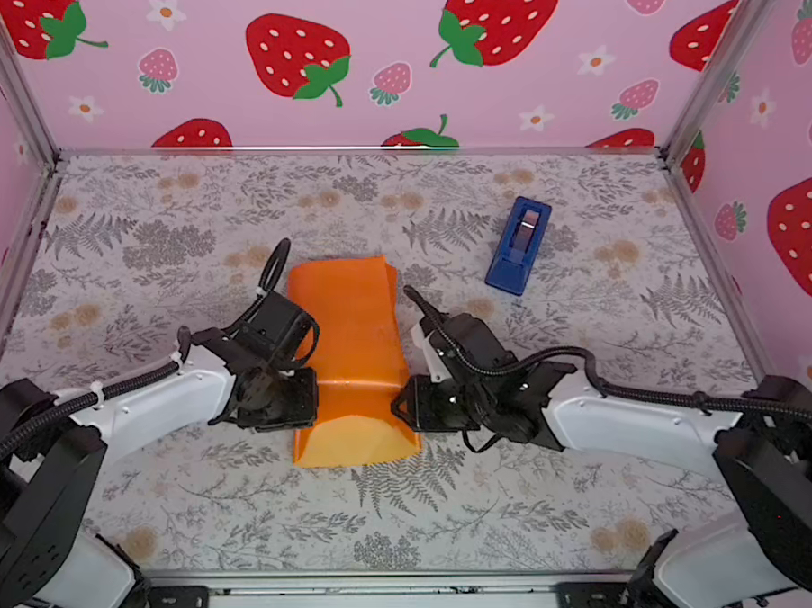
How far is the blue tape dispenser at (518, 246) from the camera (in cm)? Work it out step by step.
Opposite edges: (502, 291), (535, 200)
Real span ≈ 15.9 cm
Span in the image = √((535 - 502)² + (291 - 200)²) = 97 px
Focal length ≈ 660 px
Distance from the camera = focal length · real span / span in the image = 660 · 15.9 / 97 = 108.2 cm
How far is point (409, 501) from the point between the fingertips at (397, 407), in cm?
11.7
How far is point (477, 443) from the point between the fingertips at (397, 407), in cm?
11.8
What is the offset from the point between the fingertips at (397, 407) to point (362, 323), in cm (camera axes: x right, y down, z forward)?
-4.6, -11.0, 2.8
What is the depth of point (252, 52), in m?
1.117
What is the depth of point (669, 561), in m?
0.634
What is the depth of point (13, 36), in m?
1.079
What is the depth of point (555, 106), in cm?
120.9
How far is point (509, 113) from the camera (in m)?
1.216
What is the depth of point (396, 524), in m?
0.830
